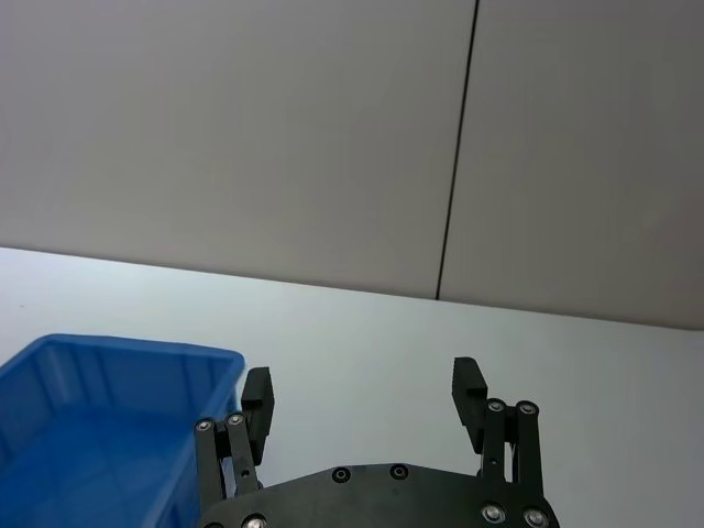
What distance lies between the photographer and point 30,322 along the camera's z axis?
0.49m

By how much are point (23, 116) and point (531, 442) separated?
27.04 inches

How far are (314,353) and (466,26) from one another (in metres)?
0.37

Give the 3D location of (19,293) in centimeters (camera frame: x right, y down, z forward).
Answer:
(-42.1, 3.6, 54.6)

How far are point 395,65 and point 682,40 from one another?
0.882 ft

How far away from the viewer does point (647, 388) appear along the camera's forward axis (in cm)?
42.6

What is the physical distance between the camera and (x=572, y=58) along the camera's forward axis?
1.404ft

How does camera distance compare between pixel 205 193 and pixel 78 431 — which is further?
pixel 205 193

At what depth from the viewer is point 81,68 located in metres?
0.52

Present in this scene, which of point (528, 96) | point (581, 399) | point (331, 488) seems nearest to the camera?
point (331, 488)

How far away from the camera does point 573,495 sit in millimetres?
328

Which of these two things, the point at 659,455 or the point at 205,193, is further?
the point at 205,193

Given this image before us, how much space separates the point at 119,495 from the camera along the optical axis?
1.015 ft

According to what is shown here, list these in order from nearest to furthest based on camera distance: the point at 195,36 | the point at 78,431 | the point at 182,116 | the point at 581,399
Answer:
the point at 78,431
the point at 581,399
the point at 195,36
the point at 182,116

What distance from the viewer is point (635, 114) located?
0.44 m

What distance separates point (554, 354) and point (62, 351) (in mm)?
474

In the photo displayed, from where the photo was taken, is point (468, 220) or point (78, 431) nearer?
point (78, 431)

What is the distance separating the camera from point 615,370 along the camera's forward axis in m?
0.45

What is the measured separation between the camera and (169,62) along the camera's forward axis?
19.68 inches

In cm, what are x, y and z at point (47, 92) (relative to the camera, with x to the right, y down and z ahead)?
(-38.0, -21.5, 53.8)

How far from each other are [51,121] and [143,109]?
13.6cm

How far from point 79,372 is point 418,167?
398mm

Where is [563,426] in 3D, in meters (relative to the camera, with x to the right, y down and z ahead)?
(0.191, 0.145, 0.386)
